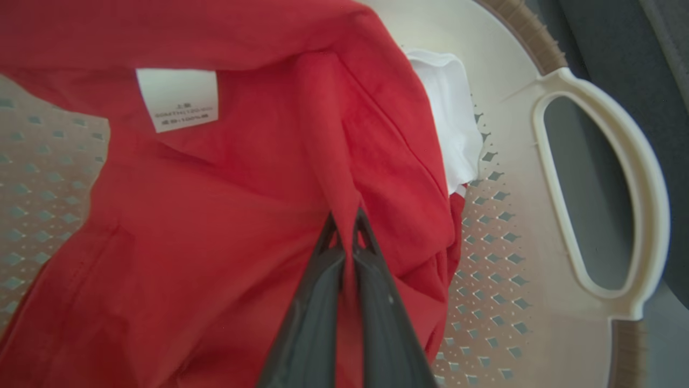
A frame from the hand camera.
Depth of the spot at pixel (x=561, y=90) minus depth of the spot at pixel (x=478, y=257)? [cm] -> around -5.2 cm
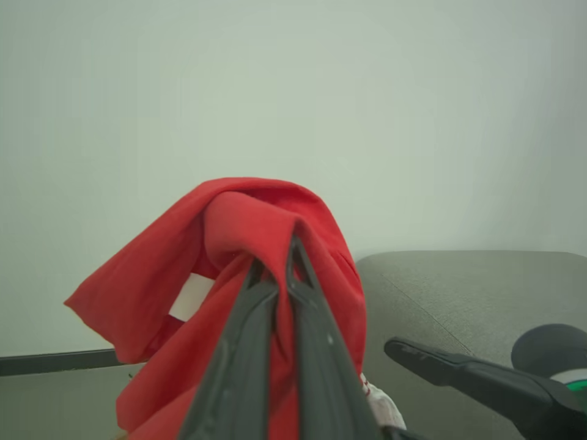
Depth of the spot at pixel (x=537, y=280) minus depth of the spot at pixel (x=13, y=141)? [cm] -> around 26.6 cm
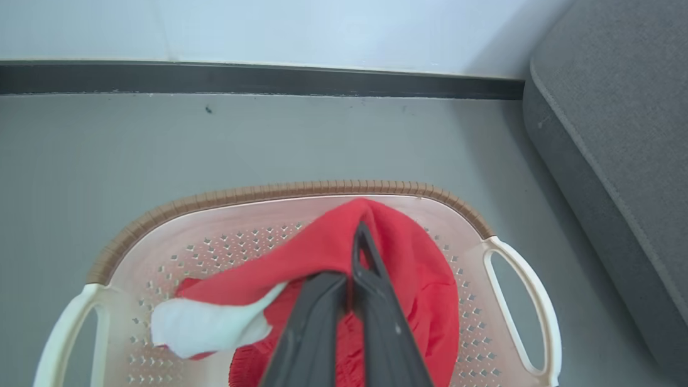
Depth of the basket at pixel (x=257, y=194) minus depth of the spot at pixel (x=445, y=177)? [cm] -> around -24.4 cm
